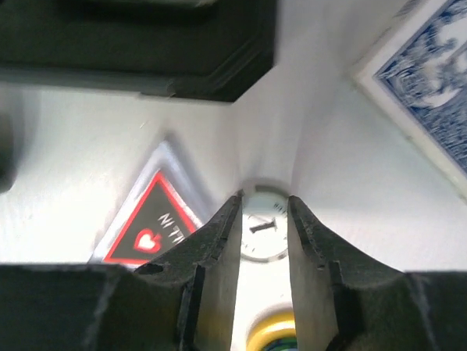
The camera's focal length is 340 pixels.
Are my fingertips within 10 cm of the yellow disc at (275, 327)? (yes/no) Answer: yes
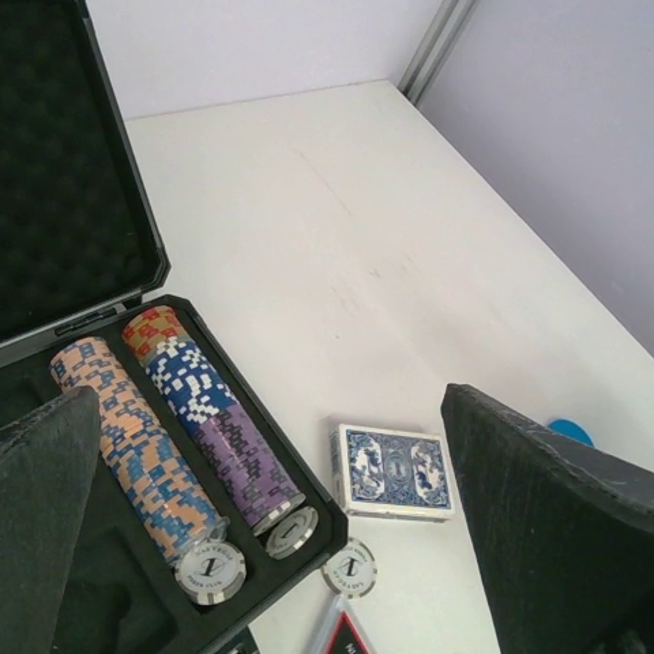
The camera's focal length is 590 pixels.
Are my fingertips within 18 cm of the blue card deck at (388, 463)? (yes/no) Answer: no
